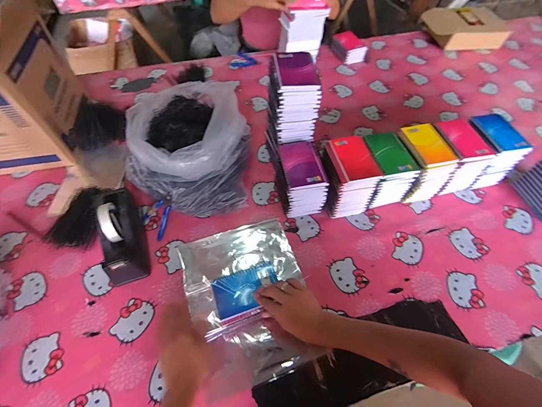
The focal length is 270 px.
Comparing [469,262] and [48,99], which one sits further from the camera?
[48,99]

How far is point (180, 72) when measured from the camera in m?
1.078

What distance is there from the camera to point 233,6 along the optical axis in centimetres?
92.1

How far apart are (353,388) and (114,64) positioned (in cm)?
238.8

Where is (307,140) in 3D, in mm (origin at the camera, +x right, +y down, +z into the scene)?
(93, -162, 698)

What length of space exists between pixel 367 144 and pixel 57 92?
0.878m

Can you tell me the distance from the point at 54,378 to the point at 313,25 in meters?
1.217

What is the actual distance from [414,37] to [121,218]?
146.5cm

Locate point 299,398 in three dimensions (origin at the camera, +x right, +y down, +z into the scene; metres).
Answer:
(0.052, 0.360, 0.502)

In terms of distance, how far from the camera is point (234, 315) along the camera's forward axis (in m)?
0.537

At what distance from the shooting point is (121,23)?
2.185 meters

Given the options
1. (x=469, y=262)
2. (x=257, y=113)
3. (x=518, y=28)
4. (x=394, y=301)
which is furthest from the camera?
(x=518, y=28)

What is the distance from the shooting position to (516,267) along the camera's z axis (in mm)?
670

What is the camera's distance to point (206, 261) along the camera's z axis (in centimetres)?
64.9

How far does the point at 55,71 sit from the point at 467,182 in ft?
4.035

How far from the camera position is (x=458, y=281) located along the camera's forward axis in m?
0.638

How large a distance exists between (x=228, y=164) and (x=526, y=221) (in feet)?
2.709

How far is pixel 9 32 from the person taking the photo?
0.603m

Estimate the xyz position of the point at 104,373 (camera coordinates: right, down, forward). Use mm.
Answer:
(-318, 324, 519)

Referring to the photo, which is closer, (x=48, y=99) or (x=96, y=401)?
(x=96, y=401)

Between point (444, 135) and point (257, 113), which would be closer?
point (444, 135)

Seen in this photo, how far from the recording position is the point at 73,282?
62.3cm

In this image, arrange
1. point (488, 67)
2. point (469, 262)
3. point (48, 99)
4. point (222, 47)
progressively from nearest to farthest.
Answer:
point (469, 262) → point (48, 99) → point (488, 67) → point (222, 47)
